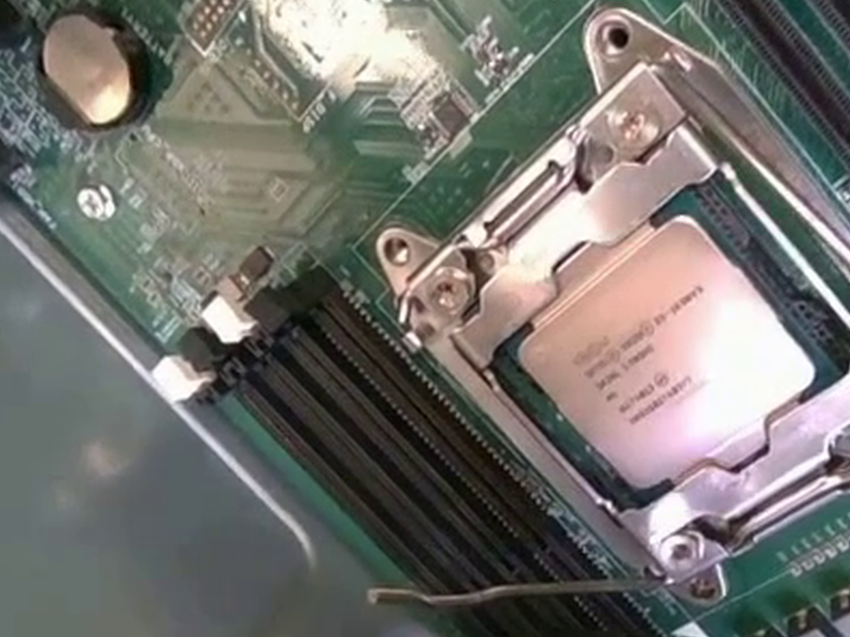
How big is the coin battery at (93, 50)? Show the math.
Real size ≈ 2.2 cm
Opposite edges: (93, 9), (93, 128)
Size in the image = 128 - 9 = 119 px
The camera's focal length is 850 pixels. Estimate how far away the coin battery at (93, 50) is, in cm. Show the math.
Depth = focal length · real size / size in the image = 850 · 2.2 / 119 = 15.7 cm
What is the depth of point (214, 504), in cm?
18.4
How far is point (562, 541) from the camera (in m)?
0.18
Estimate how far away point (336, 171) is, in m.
0.16
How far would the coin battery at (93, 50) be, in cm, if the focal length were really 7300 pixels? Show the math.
Depth = focal length · real size / size in the image = 7300 · 2.2 / 119 = 135.0 cm
